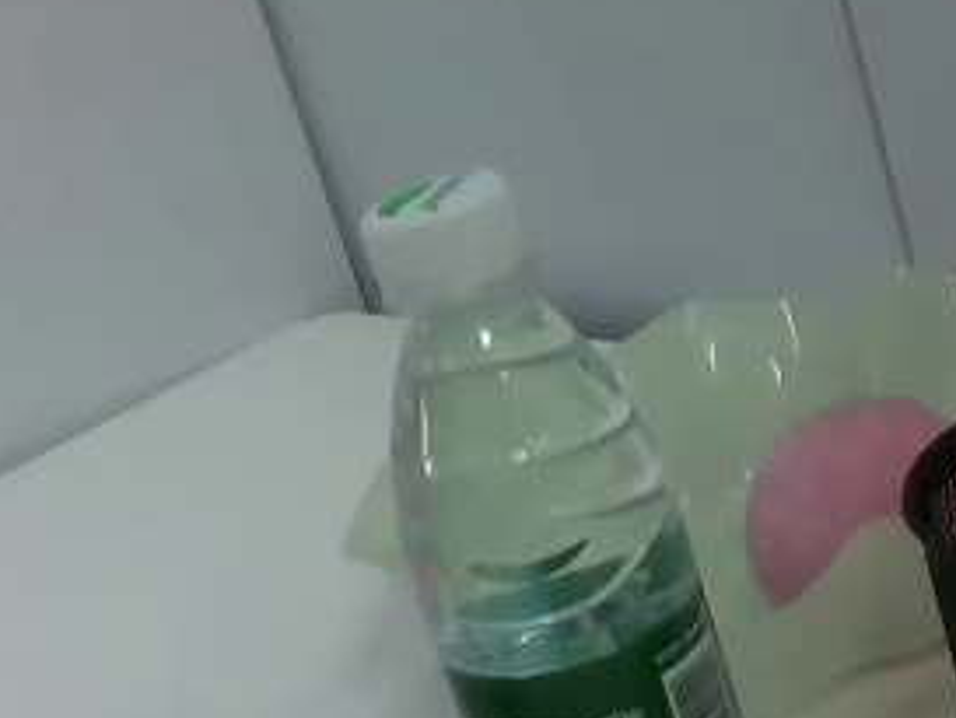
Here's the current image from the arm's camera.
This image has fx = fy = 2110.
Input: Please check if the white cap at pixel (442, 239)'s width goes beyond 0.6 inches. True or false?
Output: True
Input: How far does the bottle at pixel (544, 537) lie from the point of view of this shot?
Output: 43.2 centimeters
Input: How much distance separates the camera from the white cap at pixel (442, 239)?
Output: 41.5 centimeters
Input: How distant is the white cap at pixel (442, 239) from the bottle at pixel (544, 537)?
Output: 6.5 centimeters
